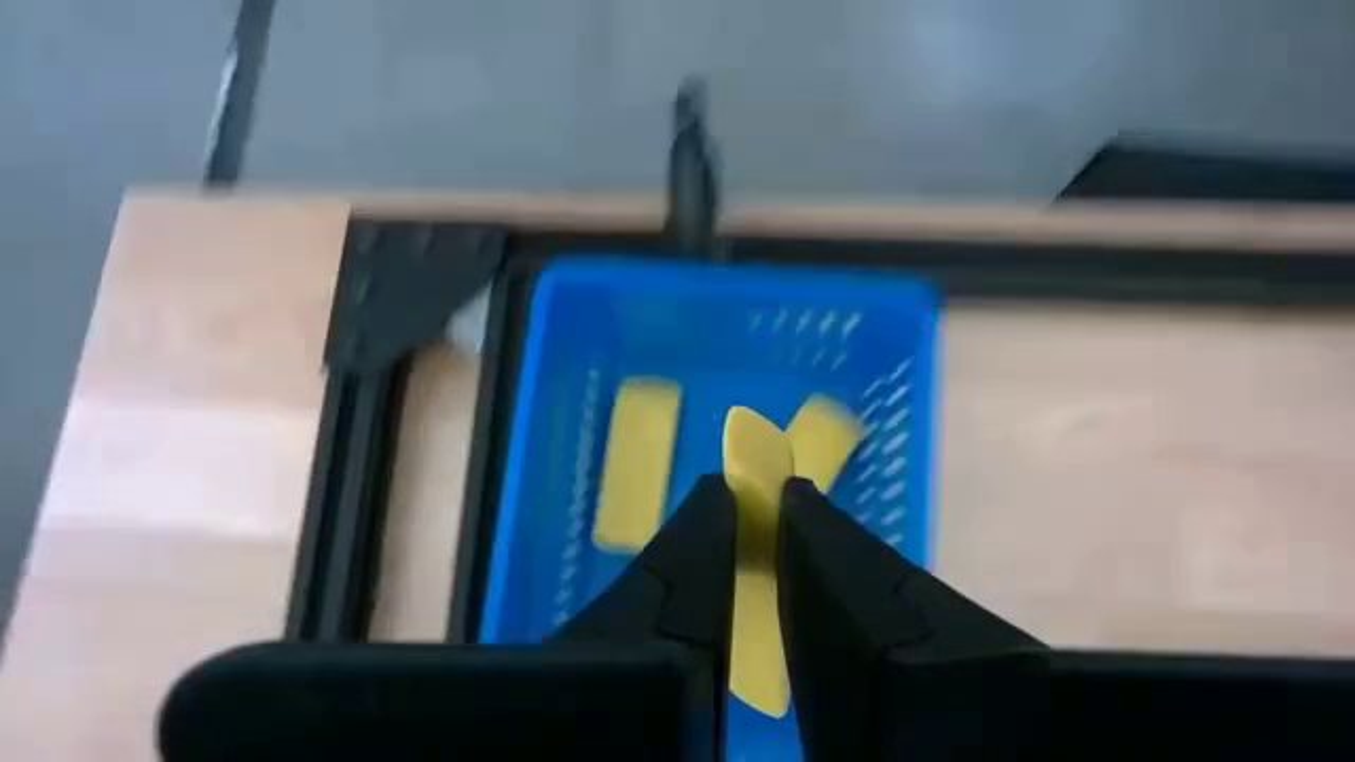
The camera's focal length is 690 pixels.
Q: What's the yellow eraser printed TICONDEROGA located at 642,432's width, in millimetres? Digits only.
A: 22
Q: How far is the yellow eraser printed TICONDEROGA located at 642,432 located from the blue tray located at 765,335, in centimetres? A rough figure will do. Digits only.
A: 5
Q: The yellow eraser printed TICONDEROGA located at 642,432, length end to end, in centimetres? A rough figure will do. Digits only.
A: 6
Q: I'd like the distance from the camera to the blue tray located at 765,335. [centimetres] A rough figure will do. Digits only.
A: 22
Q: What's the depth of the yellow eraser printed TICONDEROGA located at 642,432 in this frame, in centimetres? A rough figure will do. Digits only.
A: 24
